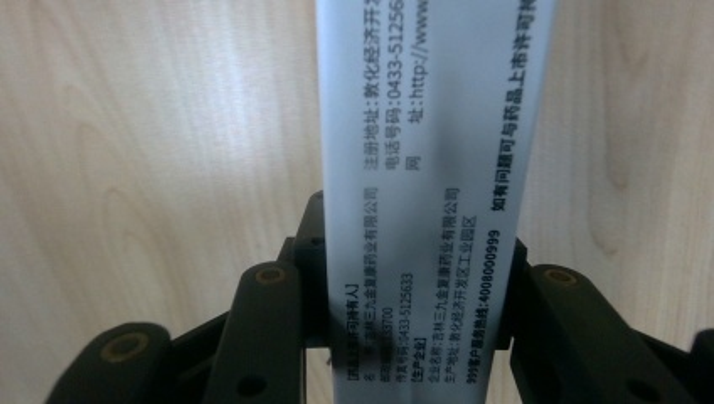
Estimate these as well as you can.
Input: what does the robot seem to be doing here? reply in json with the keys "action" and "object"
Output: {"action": "gripping", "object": "white box with printed text"}
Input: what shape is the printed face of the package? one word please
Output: rectangular
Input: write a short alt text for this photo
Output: a black gripper holds a white printed package above a light wood-grain surface.
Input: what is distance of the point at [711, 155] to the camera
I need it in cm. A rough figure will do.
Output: 15 cm
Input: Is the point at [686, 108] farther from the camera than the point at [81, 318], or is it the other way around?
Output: The point at [81, 318]
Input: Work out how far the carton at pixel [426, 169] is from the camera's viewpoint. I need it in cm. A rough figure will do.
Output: 6 cm
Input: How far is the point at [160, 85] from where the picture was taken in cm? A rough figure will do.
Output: 15 cm
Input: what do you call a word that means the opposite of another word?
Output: an antonym
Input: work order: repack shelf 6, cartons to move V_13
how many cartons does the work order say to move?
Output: V_13 cartons
